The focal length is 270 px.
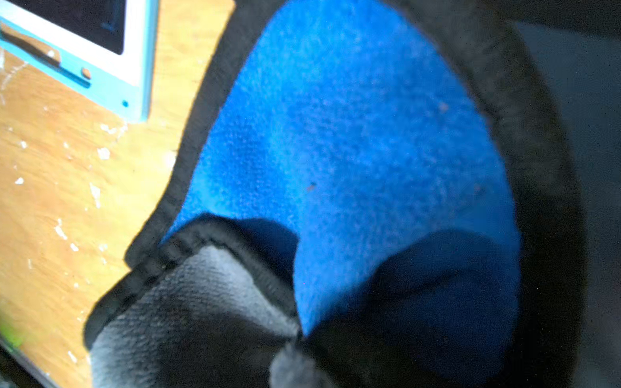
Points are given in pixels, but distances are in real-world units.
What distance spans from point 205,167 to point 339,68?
52 mm

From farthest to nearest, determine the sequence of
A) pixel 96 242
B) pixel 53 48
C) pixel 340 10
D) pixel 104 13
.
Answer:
pixel 96 242, pixel 53 48, pixel 104 13, pixel 340 10

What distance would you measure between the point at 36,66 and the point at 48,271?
13.2 centimetres

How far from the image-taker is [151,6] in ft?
0.332

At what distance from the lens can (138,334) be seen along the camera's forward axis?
0.293ft

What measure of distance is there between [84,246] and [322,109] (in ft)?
0.580

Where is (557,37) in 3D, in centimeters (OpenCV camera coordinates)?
(5.8, -3.4, 6.2)

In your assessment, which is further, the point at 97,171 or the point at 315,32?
the point at 97,171

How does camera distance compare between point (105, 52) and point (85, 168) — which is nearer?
point (105, 52)

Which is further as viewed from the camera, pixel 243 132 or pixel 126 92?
pixel 126 92

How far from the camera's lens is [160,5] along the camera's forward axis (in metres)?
0.102

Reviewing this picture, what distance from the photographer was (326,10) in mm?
62

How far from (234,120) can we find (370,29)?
45mm

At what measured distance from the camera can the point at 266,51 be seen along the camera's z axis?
2.78 inches

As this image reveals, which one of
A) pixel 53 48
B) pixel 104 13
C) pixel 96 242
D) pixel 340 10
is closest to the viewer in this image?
pixel 340 10

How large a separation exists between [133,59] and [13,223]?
180mm

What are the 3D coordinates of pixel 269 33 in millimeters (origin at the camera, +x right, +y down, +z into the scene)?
(-11, -39, 69)

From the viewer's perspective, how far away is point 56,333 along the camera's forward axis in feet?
0.680

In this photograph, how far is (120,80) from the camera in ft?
0.381

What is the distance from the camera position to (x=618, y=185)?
64 mm

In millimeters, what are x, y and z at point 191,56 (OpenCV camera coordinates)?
(-46, -49, 101)

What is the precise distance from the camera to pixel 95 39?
0.116 metres

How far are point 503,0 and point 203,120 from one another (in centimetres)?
8.6
